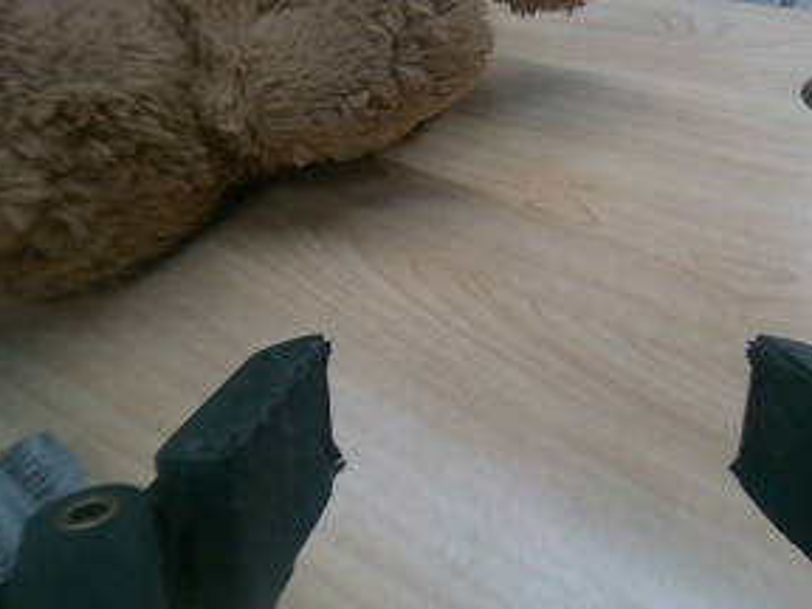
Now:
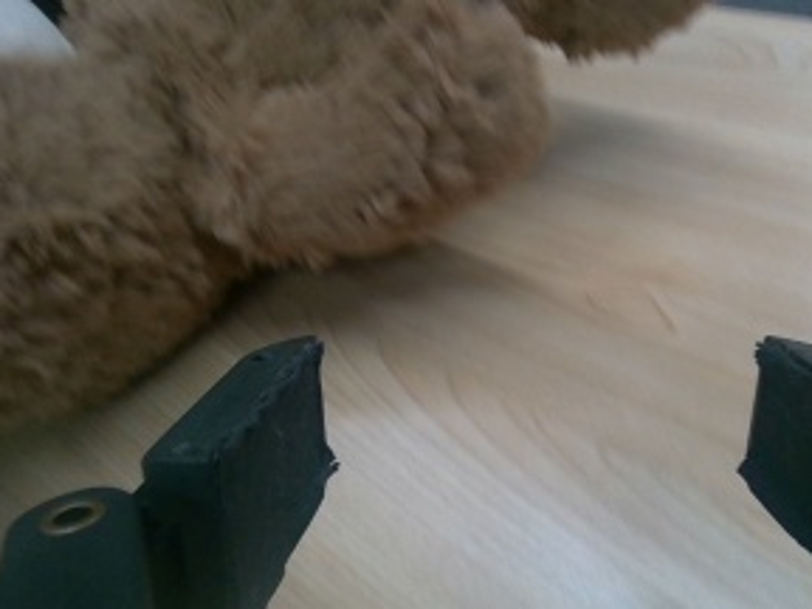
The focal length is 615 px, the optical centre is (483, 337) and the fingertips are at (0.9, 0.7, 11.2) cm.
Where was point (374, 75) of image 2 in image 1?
out of view
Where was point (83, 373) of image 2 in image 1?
[104, 242]
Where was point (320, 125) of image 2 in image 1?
[306, 34]
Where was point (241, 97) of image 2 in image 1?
[241, 18]
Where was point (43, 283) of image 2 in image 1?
[81, 147]
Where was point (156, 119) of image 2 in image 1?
[172, 32]
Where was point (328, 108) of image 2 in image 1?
[313, 20]
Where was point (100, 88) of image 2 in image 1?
[128, 2]
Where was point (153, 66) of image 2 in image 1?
out of view
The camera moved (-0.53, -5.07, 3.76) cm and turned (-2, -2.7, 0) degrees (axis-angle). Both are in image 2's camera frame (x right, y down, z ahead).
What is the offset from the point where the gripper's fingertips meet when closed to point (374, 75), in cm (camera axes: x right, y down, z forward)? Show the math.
Match in image 1: out of view, so can't triangulate
Depth ≈ 18.6 cm
Right of the camera = (x - centre x) · depth / focal length = (374 - 483) · 18.6 / 615 = -3.3 cm
Down from the camera = (y - centre y) · depth / focal length = (75 - 337) · 18.6 / 615 = -7.9 cm
From the fingertips = (right, down, depth) - fingertips = (-3.3, -7.9, 18.6) - (0.9, 0.7, 11.2) = (-4.2, -8.6, 7.4) cm
Between the fingers? no
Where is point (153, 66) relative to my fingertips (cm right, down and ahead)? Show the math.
Match in image 1: out of view, so can't triangulate
Depth ≈ 20.5 cm
Right of the camera = (x - centre x) · depth / focal length = (153 - 483) · 20.5 / 615 = -11.0 cm
Down from the camera = (y - centre y) · depth / focal length = (66 - 337) · 20.5 / 615 = -9.0 cm
From the fingertips = (right, down, depth) - fingertips = (-11.0, -9.0, 20.5) - (0.9, 0.7, 11.2) = (-11.9, -9.7, 9.3) cm
Between the fingers? no
